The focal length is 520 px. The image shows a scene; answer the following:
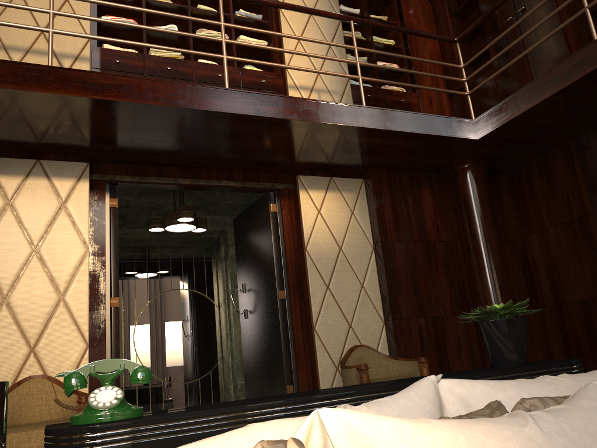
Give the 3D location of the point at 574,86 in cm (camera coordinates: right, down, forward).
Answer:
(170, -84, 318)

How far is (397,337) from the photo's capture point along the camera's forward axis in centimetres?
384

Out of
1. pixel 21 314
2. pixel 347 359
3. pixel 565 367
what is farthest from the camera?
pixel 347 359

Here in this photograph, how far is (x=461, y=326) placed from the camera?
4.10 metres

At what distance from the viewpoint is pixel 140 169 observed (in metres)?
3.65

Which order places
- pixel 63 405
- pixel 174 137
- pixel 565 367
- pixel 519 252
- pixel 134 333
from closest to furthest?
pixel 63 405 → pixel 565 367 → pixel 174 137 → pixel 519 252 → pixel 134 333

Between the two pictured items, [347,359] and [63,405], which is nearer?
[63,405]

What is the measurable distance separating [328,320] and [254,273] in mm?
802

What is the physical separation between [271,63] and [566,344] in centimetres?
309

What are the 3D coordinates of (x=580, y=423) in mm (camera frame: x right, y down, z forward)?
(367, 258, 671)

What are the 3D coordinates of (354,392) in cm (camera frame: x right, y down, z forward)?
(14, 41, 126)

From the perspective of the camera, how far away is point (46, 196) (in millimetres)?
3219

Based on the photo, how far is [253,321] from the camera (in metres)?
4.20

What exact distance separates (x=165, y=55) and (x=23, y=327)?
2242 mm

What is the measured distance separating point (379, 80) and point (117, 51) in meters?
1.91

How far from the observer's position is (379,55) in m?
5.14

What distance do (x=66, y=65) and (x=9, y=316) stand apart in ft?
5.57

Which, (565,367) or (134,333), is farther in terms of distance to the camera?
(134,333)

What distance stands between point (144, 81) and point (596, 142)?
3.22 meters

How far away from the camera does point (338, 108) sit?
340 cm

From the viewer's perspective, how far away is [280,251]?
155 inches

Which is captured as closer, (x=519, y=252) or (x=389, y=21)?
(x=519, y=252)

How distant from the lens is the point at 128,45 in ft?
13.6
